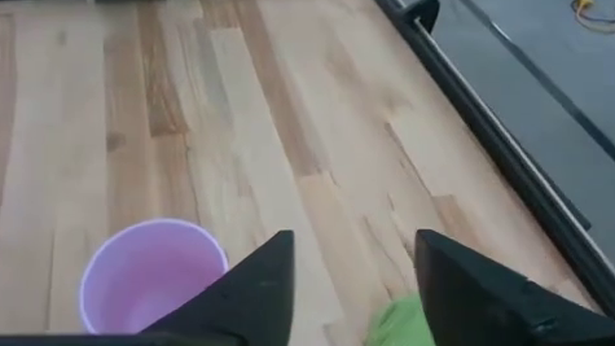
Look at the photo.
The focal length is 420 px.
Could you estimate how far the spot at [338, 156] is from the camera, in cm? about 45.3 cm
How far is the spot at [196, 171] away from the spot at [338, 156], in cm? about 14.9 cm
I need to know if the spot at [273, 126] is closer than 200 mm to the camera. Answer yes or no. no
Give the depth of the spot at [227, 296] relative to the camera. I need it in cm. about 7.0 cm
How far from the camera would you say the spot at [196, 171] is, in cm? about 42.1 cm
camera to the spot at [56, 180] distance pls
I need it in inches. about 15.6 in
